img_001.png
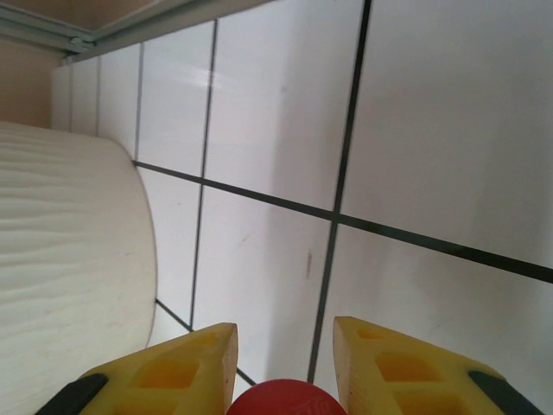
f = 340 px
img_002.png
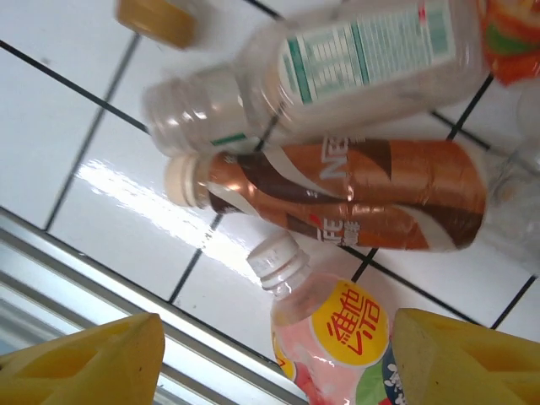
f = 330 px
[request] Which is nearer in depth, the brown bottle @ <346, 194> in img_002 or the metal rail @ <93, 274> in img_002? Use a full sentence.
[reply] In the depth comparison of the brown bottle @ <346, 194> in img_002 and the metal rail @ <93, 274> in img_002, the closer one is the brown bottle.
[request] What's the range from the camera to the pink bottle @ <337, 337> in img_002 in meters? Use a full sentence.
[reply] The pink bottle @ <337, 337> in img_002 is at a depth of 0.166 m.
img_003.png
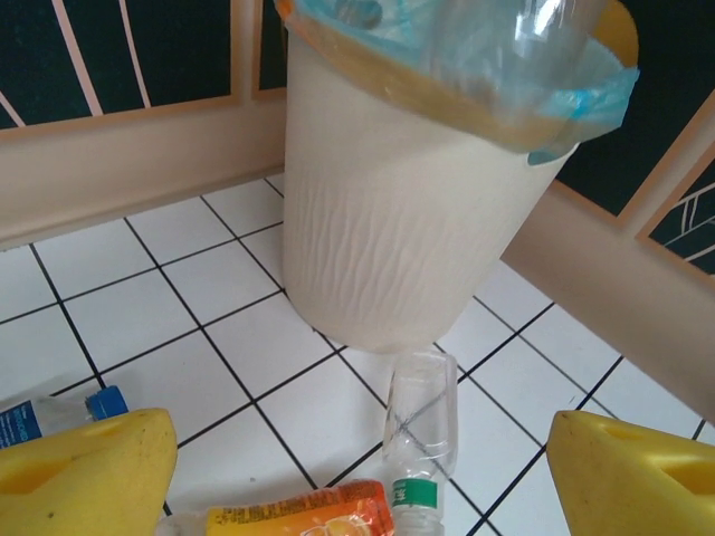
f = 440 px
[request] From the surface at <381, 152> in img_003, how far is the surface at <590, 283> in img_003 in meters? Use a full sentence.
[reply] Taking depth into account, the surface at <381, 152> in img_003 and the surface at <590, 283> in img_003 are 0.445 m apart.
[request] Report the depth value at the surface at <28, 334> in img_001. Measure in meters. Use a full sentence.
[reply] The depth of the surface at <28, 334> in img_001 is 0.199 m.
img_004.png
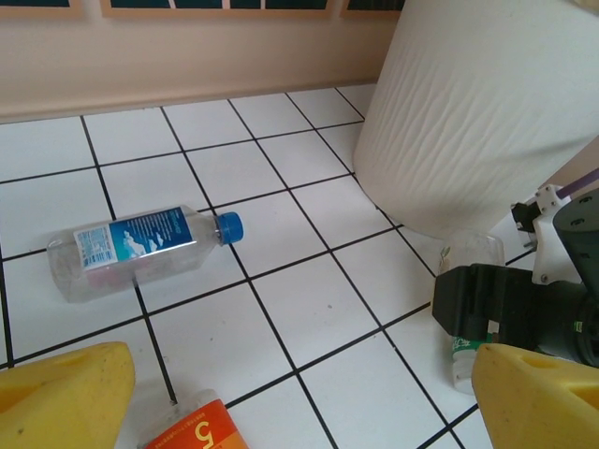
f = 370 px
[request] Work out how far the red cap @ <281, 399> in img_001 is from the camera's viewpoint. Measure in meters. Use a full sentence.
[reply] Looking through the camera, the red cap @ <281, 399> in img_001 is about 0.075 m away.
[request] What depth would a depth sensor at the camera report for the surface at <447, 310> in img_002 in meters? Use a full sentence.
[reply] From where the picture was taken, the surface at <447, 310> in img_002 is about 0.224 m away.
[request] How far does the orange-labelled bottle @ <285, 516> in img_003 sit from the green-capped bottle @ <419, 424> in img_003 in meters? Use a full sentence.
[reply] Taking depth into account, the green-capped bottle @ <419, 424> in img_003 and the orange-labelled bottle @ <285, 516> in img_003 are 0.128 m apart.
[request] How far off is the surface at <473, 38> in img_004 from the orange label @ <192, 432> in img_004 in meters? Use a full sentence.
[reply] Taking depth into account, the orange label @ <192, 432> in img_004 and the surface at <473, 38> in img_004 are 0.354 m apart.
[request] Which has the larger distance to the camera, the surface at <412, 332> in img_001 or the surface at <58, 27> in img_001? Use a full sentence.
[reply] Seen from the camera, of the surface at <412, 332> in img_001 and the surface at <58, 27> in img_001 the further one is the surface at <58, 27> in img_001.
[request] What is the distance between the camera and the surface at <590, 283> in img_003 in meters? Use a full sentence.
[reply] In camera coordinates, the surface at <590, 283> in img_003 has a depth of 0.603 m.
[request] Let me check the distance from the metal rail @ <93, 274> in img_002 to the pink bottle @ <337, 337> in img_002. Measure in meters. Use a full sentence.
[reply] The metal rail @ <93, 274> in img_002 and the pink bottle @ <337, 337> in img_002 sit about 0.174 m from each other.
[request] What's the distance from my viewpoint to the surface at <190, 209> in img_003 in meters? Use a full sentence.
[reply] Looking through the camera, the surface at <190, 209> in img_003 is about 0.572 m away.
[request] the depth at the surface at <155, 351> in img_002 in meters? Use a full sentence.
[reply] The camera is separated from the surface at <155, 351> in img_002 by 0.088 m.
